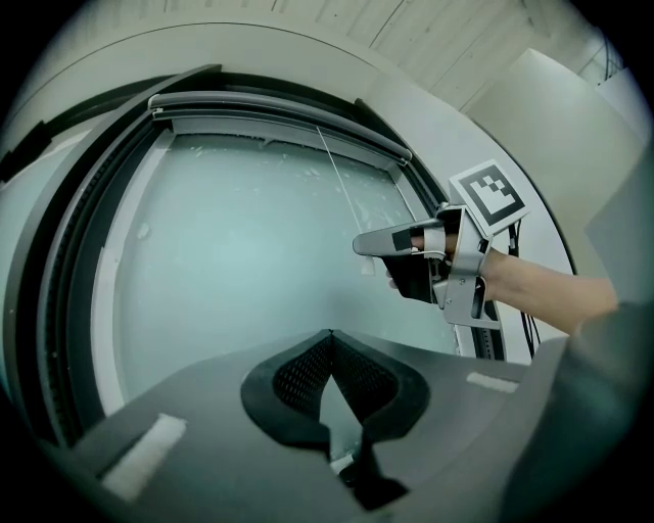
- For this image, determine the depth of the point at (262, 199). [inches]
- 13.2 inches
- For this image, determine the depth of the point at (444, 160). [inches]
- 20.1 inches
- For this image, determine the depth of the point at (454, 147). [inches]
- 18.4 inches
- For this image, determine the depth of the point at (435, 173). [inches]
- 21.5 inches
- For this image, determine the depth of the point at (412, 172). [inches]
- 23.4 inches
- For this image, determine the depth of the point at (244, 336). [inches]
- 8.5 inches
